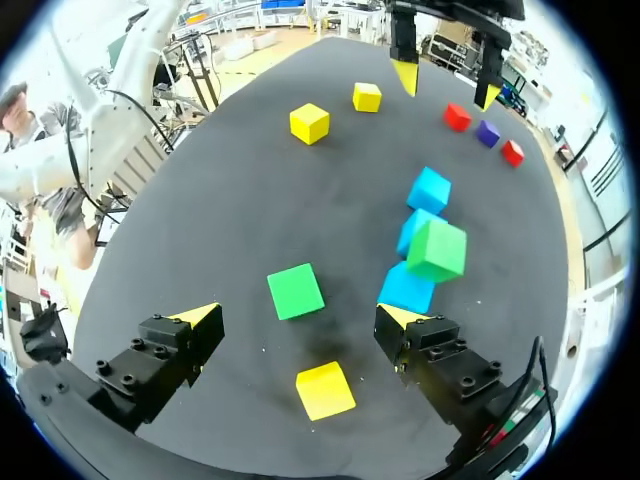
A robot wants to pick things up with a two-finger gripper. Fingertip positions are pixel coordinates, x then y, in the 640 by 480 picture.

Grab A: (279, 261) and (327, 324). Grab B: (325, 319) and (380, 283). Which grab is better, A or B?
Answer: A

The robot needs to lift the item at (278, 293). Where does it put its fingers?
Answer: [[264, 305], [331, 284]]

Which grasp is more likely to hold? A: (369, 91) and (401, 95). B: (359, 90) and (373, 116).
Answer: B

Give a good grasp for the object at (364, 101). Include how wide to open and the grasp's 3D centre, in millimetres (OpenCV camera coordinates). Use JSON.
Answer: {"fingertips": [[346, 100], [383, 103]], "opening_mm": 53, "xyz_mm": [80, -177, 239]}

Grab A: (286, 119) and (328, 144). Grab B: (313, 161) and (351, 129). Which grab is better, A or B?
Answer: A

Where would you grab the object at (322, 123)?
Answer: [[282, 141], [333, 118]]

